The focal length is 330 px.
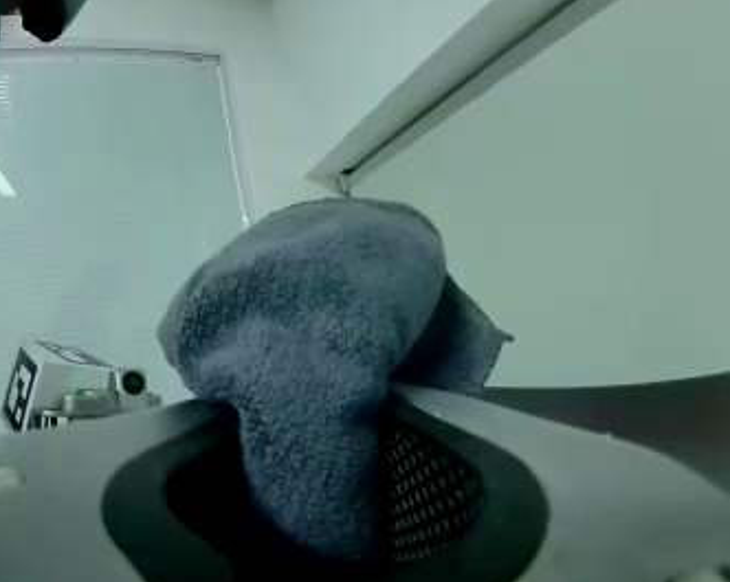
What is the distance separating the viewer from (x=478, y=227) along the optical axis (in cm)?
82.6

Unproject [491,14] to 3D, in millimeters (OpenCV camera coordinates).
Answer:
(275, -554, 515)

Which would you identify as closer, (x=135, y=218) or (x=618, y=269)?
(x=618, y=269)

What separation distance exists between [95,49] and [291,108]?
769 mm

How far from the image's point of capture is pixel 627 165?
51.9 centimetres

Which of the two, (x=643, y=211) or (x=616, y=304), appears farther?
(x=616, y=304)

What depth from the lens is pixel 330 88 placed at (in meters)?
0.93

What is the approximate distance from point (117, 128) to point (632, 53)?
4.493ft

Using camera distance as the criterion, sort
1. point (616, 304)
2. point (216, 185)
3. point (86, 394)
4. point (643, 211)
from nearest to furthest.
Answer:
point (86, 394), point (643, 211), point (616, 304), point (216, 185)

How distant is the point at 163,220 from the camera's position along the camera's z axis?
88.3cm

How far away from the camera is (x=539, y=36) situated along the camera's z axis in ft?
1.82

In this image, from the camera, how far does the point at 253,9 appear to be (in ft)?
3.67

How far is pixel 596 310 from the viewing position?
64.2cm

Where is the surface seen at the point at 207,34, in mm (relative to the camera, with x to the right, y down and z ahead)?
(-635, -1009, 992)

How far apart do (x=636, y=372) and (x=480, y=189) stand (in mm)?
544

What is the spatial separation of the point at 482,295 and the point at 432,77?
578mm

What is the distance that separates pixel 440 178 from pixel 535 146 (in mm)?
283

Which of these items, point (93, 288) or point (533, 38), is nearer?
point (533, 38)

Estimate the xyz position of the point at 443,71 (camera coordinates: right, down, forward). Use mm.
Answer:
(202, -531, 694)

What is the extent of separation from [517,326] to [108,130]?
51.79 inches

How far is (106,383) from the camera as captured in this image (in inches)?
7.91

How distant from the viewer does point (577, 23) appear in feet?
1.59

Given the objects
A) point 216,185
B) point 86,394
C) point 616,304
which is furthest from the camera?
point 216,185
